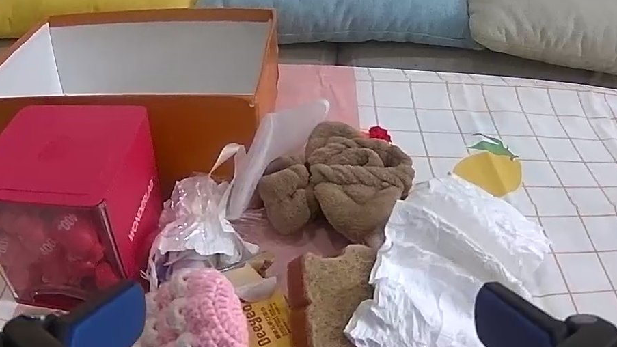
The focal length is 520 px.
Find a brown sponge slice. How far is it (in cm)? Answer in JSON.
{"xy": [323, 300], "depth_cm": 30.6}
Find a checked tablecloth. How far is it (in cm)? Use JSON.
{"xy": [593, 141], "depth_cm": 57.8}
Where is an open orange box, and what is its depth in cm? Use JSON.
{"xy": [212, 127], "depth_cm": 40.7}
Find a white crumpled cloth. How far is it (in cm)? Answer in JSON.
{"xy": [445, 273], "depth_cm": 32.9}
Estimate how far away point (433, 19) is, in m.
0.72
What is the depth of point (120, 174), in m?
0.33
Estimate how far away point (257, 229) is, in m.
0.44
